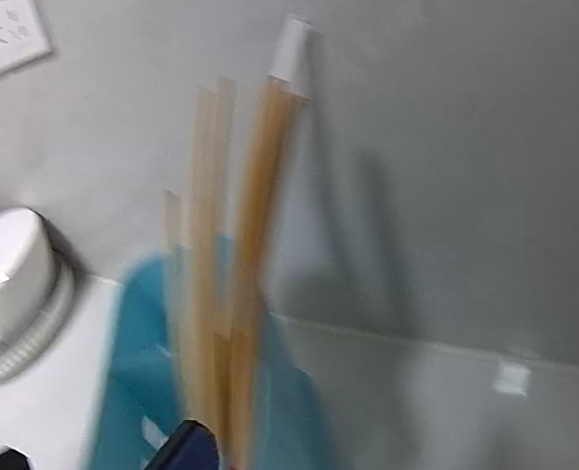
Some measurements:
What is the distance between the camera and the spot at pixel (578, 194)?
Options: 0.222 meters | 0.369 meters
0.222 meters
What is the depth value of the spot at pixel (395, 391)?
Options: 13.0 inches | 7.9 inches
13.0 inches
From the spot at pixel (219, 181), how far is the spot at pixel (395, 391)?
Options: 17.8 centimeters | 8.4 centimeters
17.8 centimeters
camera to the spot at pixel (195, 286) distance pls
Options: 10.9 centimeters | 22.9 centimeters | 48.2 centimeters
22.9 centimeters
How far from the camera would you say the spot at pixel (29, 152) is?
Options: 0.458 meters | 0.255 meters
0.458 meters
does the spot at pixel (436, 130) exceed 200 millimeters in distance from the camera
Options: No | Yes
Yes
